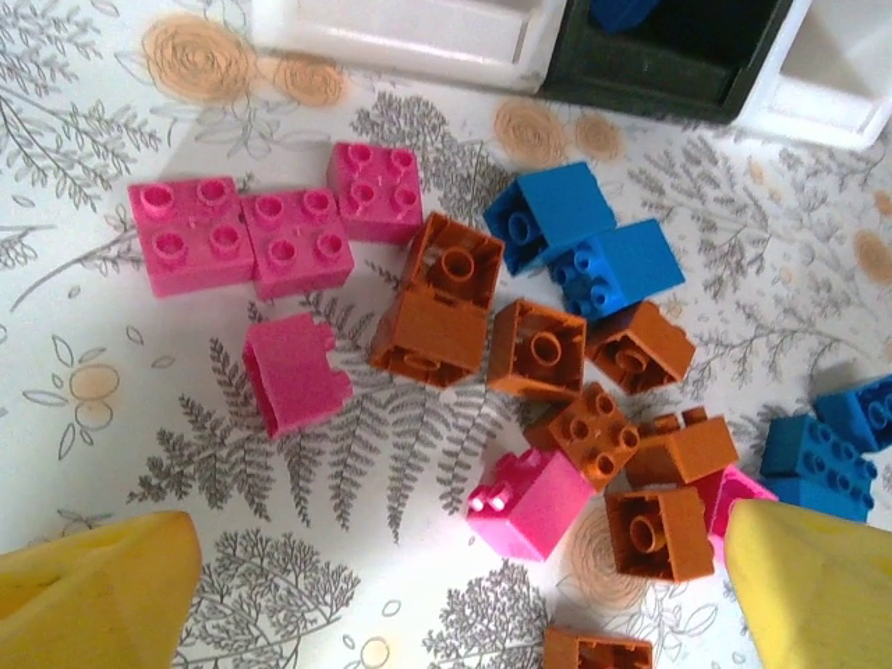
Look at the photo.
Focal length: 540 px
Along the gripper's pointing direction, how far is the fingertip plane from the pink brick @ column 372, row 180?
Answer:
13.5 centimeters
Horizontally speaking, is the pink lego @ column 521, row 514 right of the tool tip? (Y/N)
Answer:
Y
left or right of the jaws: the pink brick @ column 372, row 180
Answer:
left
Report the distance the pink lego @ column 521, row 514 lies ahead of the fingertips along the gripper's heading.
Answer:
6.0 centimeters
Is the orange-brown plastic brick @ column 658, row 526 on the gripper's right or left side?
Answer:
right
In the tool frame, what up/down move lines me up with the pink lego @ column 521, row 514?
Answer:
down 5.4 centimeters
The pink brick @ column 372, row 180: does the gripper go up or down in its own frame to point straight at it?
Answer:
up
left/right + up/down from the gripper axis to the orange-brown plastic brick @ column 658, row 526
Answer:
right 7.5 centimeters / down 8.0 centimeters
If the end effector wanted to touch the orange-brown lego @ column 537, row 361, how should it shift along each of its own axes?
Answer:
right 3.0 centimeters / down 2.6 centimeters / forward 10.9 centimeters
